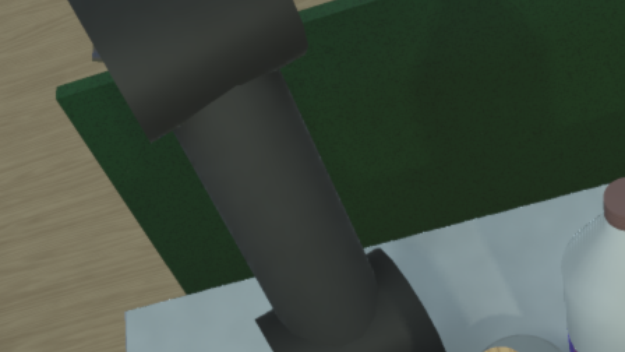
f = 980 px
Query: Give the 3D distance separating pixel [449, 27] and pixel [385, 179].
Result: 24.3cm
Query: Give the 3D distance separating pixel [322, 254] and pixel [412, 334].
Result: 10.8cm
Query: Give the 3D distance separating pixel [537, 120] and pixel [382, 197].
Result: 21.1cm
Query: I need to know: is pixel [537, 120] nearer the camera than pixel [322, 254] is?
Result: nope
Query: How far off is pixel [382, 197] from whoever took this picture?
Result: 126.4cm
